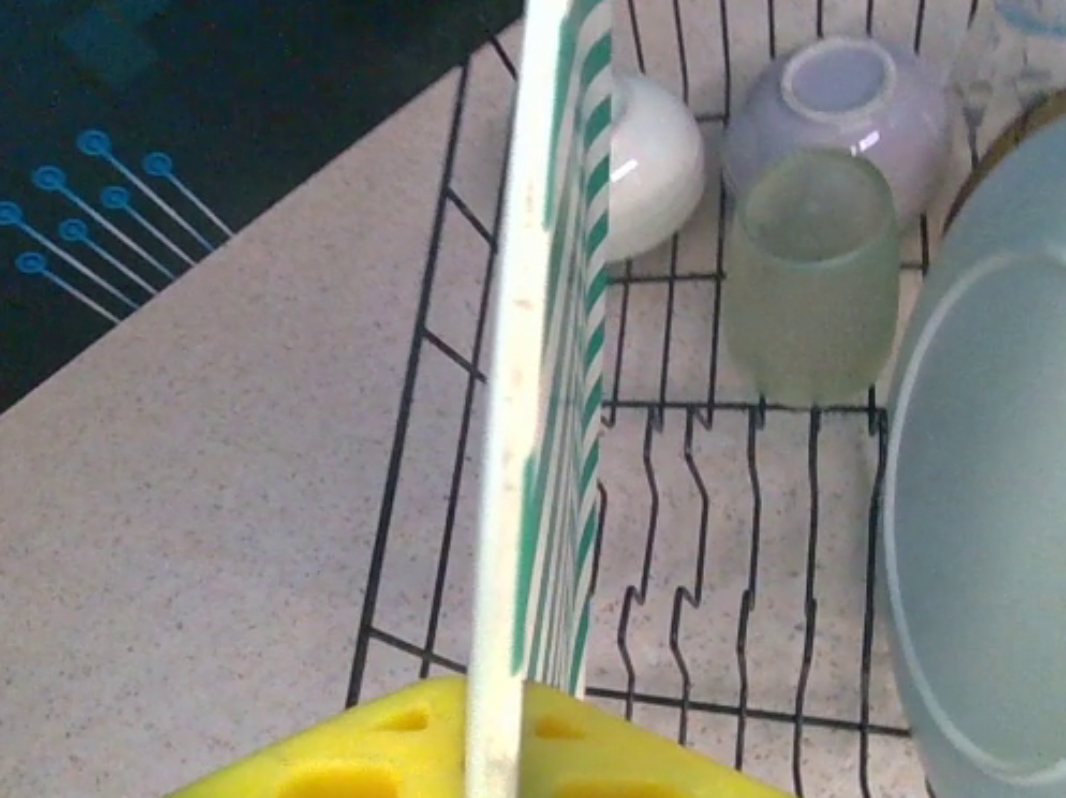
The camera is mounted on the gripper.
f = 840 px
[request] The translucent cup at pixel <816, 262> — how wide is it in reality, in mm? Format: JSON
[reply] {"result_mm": 69}
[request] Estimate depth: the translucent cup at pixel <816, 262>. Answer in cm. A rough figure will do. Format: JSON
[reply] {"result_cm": 32}
